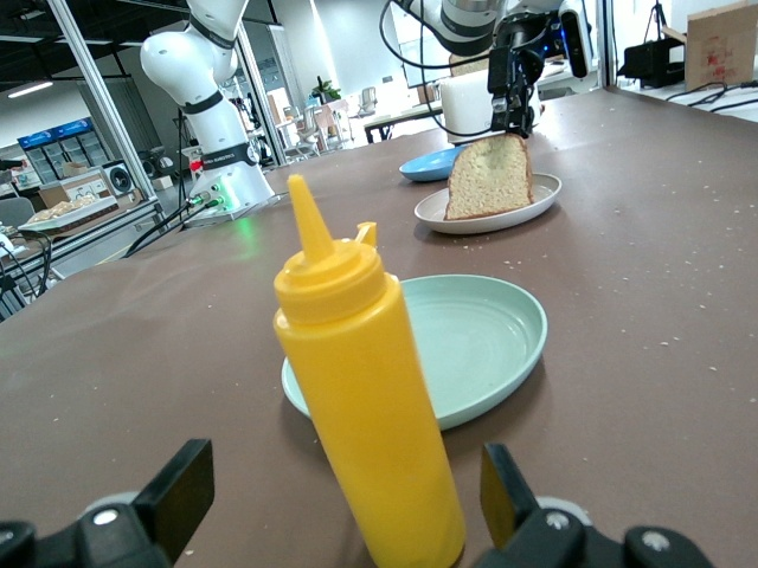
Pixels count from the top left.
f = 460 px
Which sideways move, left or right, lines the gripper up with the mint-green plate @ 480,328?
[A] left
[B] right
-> B
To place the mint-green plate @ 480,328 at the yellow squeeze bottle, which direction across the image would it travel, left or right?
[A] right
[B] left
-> B
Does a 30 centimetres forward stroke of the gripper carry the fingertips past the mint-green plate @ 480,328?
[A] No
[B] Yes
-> B
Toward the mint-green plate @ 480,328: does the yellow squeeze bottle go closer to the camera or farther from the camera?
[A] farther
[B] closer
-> A
